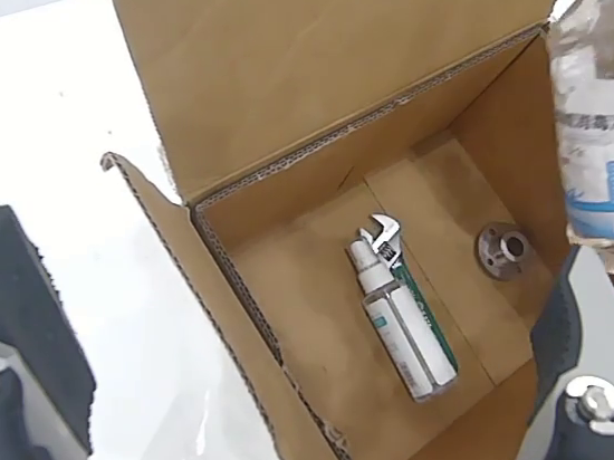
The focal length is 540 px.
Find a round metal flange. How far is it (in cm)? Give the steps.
Location: (500, 251)
Edge pixels: (487, 227), (519, 274)
Apparent size = sqrt((519 - 487)**2 + (274 - 227)**2) = 57 px
Physical size ~ 5.3 cm
Distance from the camera = focal length * physical size / apparent size = 540 * 5.3 / 57 = 50.2 cm
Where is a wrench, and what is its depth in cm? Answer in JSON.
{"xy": [387, 237], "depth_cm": 47.3}
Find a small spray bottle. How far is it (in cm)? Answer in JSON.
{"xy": [401, 326], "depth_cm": 42.7}
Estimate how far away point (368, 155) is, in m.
0.43
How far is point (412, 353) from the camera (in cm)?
42.2
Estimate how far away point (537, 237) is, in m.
0.50
